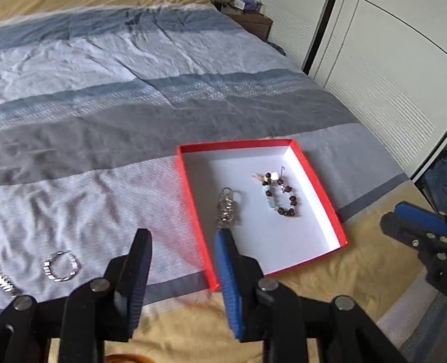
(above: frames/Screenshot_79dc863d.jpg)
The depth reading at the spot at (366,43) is 42.0 in.
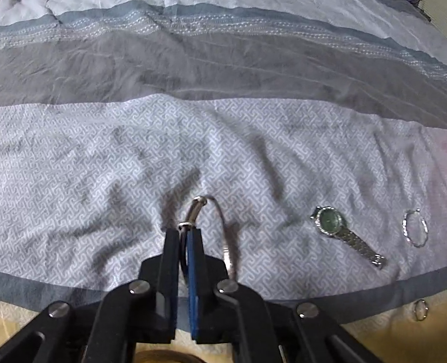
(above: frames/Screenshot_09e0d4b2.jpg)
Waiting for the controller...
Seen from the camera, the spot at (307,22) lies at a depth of 14.9 in.
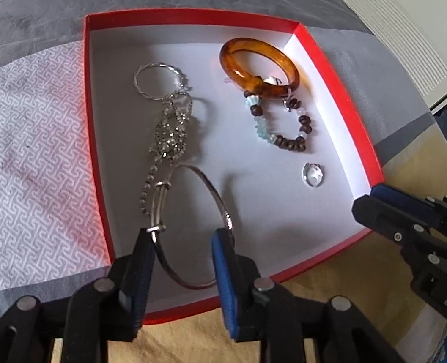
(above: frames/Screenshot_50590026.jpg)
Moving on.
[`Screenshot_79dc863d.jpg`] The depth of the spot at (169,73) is 22.7 in.
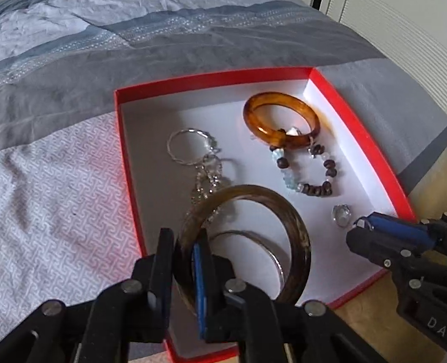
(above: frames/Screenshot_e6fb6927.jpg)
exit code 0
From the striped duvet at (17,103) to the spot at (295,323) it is 13.1 in.
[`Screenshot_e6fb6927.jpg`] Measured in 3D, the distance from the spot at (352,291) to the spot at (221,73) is 8.0 in.
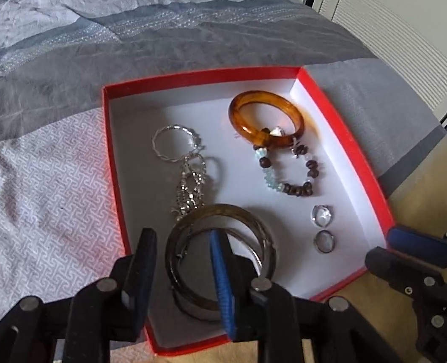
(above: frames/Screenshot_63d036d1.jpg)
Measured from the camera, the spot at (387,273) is 4.9 in away.
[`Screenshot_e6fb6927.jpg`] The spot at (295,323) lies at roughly 2.7 in from the camera.
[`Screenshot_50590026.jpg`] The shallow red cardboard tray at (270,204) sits 7.3 in from the camera.
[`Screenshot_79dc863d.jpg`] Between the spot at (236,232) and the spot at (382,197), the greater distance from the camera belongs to the spot at (382,197).
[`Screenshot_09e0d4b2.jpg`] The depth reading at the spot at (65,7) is 14.0 in.
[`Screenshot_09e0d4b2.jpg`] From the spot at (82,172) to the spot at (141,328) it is 6.4 in.
